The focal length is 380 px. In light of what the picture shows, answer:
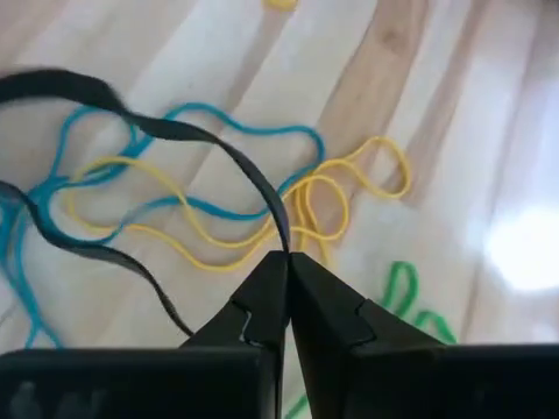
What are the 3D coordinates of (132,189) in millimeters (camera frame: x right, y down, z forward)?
(-66, -9, 167)

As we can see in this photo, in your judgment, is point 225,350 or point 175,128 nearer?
point 225,350

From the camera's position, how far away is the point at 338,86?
0.229 meters

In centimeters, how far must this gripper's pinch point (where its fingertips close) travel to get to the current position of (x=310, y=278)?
2.2

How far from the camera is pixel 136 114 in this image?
0.568 feet

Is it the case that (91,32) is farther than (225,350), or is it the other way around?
(91,32)

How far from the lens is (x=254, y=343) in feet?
0.192

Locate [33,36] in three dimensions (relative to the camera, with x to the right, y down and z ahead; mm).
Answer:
(-108, -76, 159)

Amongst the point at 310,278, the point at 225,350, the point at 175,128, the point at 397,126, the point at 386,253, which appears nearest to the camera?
the point at 225,350

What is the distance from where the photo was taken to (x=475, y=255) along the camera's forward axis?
25.5 centimetres

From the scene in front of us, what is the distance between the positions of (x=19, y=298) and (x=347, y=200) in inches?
6.43

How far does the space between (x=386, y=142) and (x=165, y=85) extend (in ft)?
0.443

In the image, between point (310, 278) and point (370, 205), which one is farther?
point (370, 205)

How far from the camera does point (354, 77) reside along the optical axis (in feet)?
0.776

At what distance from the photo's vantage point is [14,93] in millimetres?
152

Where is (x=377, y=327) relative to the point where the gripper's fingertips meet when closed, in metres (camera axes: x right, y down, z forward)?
(0.012, 0.003, -0.043)

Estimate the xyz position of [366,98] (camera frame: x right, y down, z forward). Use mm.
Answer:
(54, -69, 238)

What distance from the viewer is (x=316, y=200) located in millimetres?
208

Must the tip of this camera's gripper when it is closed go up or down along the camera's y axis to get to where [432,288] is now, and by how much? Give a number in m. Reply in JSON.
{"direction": "down", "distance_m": 0.030}

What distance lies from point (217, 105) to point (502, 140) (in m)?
0.220

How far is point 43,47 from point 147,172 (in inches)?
2.79

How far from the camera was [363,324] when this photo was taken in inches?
2.66

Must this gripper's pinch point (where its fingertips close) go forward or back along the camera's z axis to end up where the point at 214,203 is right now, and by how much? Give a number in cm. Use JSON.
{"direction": "forward", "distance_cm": 7.3}

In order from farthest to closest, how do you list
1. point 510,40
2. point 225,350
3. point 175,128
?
point 510,40
point 175,128
point 225,350

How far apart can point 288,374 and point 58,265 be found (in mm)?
115

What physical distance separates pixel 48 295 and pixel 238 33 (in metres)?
0.159

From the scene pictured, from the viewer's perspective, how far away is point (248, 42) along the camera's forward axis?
0.207m
